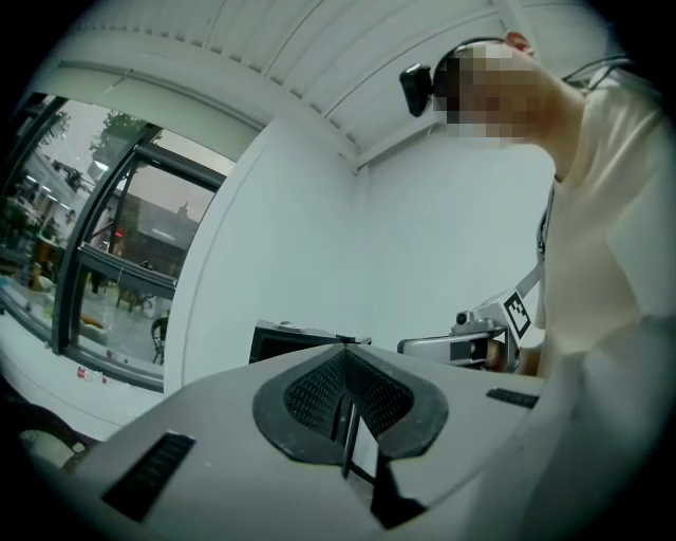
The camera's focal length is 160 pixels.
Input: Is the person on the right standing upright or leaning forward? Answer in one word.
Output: Leaning
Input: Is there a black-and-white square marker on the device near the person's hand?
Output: Yes, there is one
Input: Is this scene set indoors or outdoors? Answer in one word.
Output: Indoors
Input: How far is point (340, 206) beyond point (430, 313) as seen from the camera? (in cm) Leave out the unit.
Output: 60.6
